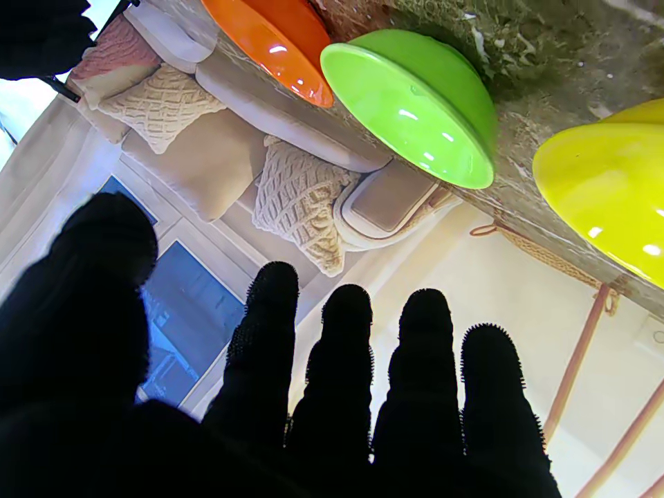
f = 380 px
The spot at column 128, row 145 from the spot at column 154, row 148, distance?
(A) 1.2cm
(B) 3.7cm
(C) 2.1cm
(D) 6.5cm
D
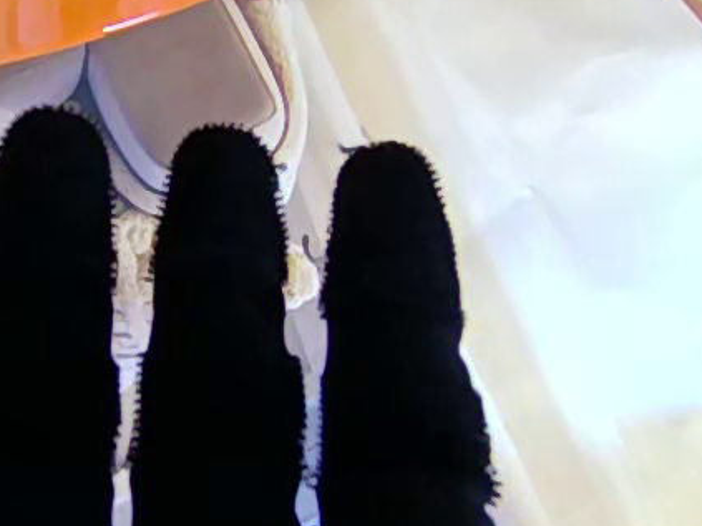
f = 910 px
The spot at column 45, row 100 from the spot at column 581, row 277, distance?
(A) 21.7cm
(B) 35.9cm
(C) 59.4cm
B
